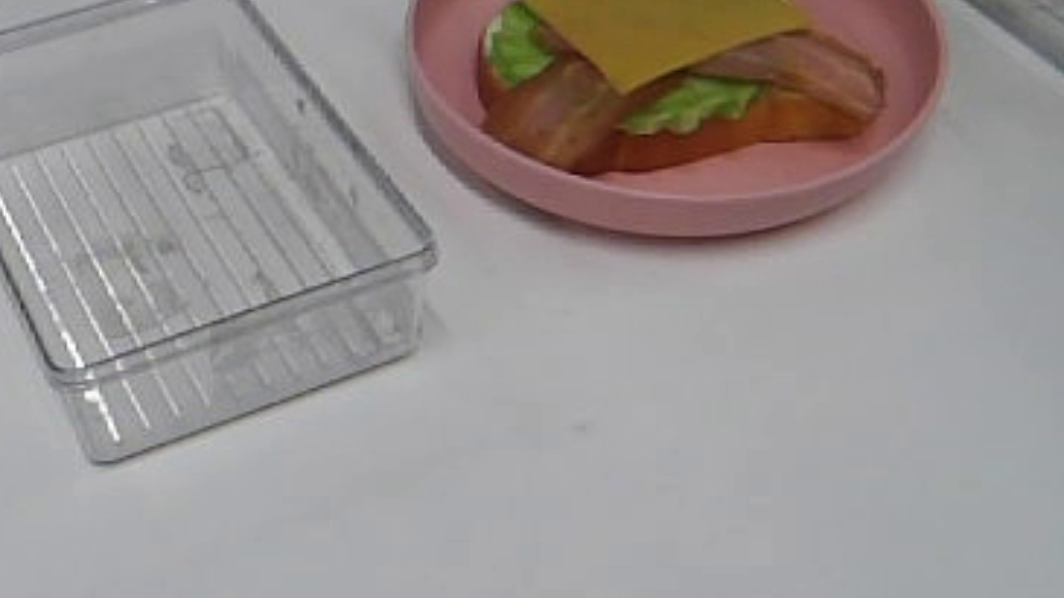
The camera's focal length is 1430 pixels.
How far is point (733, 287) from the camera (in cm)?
51.3
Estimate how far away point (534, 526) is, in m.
0.445
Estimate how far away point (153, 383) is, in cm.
45.8
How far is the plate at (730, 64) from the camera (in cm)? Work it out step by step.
Actual size ≈ 20.2 cm
Opposite edges: (412, 64), (943, 64)
Size in pixels = 943 - 412 = 531 px
Depth = focal length × actual size / size in pixels = 1430 × 20.2 / 531 = 54.4 cm
